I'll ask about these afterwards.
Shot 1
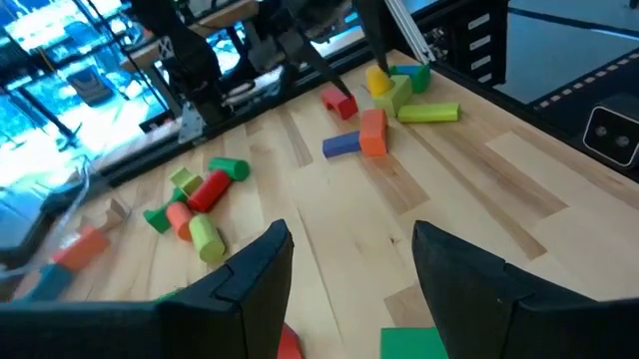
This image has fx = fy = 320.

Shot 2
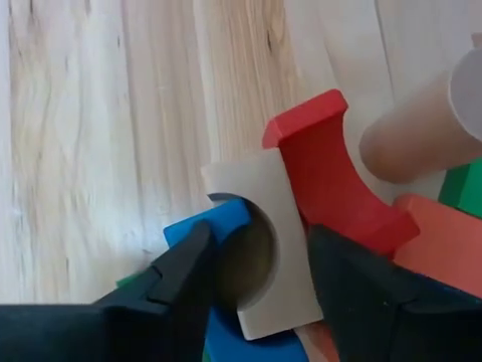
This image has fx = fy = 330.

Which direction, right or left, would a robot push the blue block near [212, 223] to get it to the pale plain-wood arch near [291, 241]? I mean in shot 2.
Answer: right
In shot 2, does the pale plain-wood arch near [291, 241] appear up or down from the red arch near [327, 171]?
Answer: down
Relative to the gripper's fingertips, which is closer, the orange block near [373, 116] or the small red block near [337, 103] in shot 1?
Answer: orange block
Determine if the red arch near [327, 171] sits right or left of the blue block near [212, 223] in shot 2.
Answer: right
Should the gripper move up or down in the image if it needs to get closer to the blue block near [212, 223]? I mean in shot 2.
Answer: up
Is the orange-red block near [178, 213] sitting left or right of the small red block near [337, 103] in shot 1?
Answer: left
